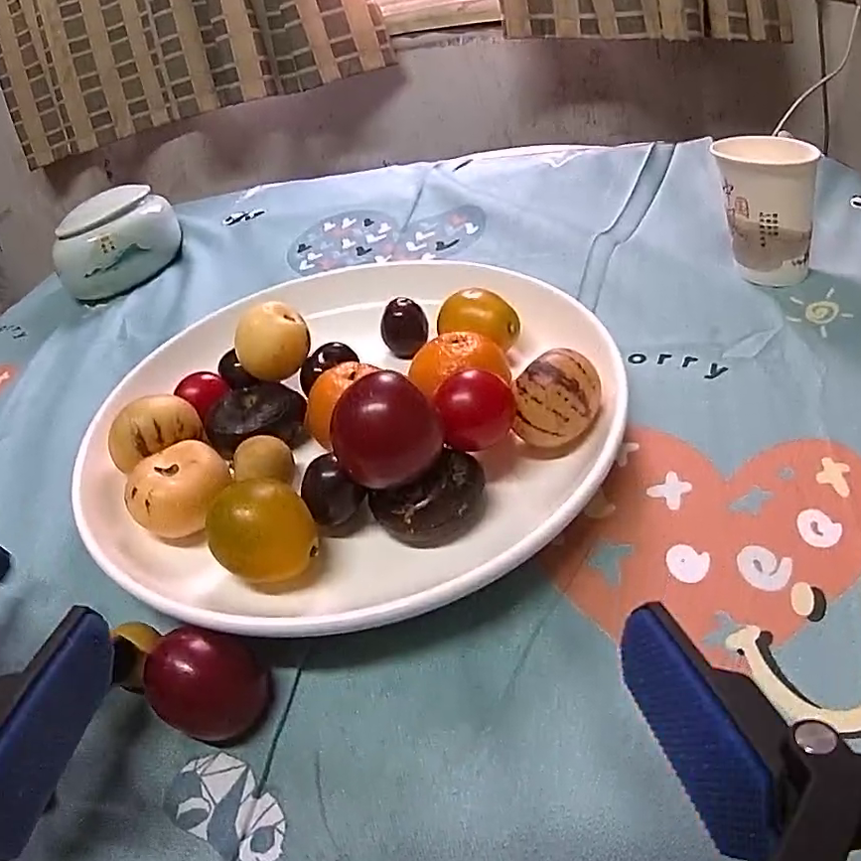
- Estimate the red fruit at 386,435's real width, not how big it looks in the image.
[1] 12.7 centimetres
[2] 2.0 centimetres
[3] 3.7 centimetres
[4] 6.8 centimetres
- [3]
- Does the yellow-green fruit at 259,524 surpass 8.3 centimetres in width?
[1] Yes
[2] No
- [2]
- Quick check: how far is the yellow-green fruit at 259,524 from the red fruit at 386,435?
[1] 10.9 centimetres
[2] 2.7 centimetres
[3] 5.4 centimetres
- [3]
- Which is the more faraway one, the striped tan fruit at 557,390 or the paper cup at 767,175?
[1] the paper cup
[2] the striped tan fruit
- [1]
